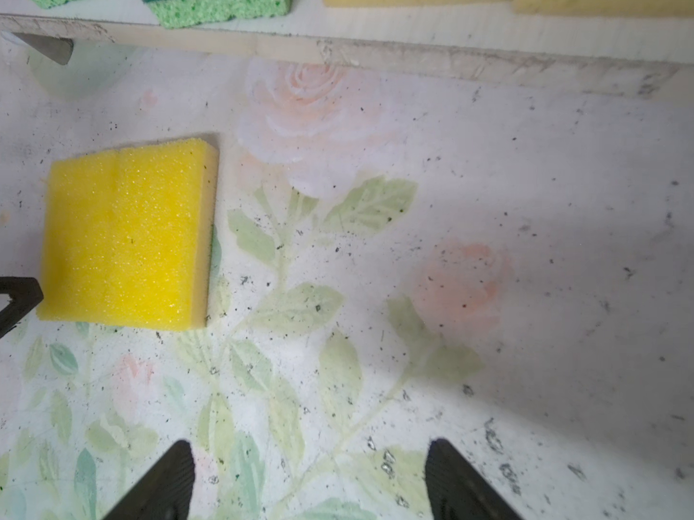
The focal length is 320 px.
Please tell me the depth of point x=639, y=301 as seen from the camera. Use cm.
Depth: 16cm.
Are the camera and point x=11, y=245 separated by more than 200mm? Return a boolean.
true
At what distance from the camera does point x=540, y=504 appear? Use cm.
Roughly 15cm from the viewpoint.
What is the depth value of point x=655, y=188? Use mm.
It's about 162mm away.
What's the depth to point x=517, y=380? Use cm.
Estimated at 16cm.
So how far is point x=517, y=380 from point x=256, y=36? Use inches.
They're about 8in apart.
